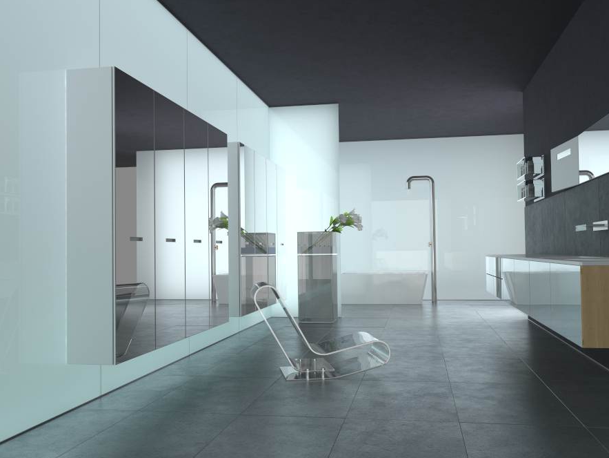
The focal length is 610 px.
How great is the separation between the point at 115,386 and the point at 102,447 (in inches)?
64.4

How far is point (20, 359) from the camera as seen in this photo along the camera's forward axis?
4.04 meters

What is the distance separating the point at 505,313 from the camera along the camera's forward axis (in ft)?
36.3

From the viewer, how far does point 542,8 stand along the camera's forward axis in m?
6.69

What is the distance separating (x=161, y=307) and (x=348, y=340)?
1.84 m

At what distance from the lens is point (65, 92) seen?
15.2ft

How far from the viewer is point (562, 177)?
7189mm

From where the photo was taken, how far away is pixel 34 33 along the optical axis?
4.28 metres

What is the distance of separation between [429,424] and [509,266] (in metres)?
3.43

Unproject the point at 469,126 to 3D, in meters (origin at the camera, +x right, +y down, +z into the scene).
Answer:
(3.51, -2.19, 13.02)

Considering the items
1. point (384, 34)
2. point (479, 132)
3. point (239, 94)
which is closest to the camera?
point (384, 34)

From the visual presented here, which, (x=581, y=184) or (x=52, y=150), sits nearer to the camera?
(x=52, y=150)

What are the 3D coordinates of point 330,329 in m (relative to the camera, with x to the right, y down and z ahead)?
(0.39, 1.51, 9.19)

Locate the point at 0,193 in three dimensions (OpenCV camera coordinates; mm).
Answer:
(-1928, -223, 3887)

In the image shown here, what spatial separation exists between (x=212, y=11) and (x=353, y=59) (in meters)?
2.39

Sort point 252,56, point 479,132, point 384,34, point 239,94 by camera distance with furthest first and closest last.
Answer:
point 479,132
point 239,94
point 252,56
point 384,34

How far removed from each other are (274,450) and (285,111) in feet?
26.7

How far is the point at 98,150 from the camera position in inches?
180

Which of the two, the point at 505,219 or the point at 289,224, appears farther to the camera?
the point at 505,219

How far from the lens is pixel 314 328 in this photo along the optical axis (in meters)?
9.30

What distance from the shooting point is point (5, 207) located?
3.93 metres

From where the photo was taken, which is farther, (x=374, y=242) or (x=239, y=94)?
(x=374, y=242)

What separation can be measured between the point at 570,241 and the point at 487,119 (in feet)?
18.9
